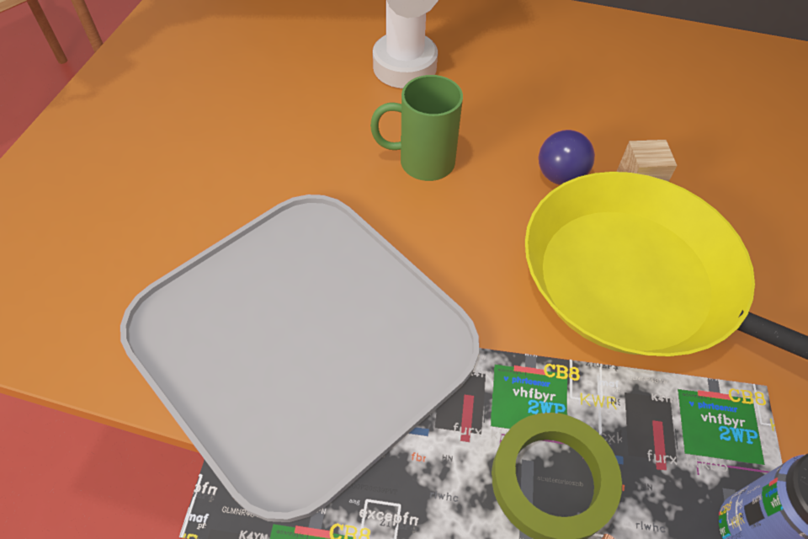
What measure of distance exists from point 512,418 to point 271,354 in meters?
0.250

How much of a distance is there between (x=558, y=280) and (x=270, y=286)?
0.318 meters

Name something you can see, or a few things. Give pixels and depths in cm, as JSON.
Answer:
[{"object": "tray", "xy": [298, 353], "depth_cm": 65.0}, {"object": "mug", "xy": [423, 130], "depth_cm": 72.5}]

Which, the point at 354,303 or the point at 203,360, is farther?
the point at 354,303

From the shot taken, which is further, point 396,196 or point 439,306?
point 396,196

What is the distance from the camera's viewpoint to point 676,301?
0.693m

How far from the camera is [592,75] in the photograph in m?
0.913

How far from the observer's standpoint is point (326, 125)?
0.846 metres

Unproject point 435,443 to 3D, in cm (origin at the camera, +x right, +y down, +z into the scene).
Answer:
(3.0, 16.5, 60.2)

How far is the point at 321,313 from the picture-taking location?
0.677 meters

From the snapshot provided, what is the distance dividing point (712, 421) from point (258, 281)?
486 mm

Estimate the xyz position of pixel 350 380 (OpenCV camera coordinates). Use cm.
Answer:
(-5.3, 11.1, 63.4)

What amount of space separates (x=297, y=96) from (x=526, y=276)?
41.1cm

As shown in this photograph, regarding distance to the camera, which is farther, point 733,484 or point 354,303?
point 354,303

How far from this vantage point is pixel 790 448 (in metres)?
0.606

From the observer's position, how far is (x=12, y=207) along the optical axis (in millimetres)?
758

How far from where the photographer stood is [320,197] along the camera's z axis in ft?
2.487

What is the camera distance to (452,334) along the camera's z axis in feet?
2.183
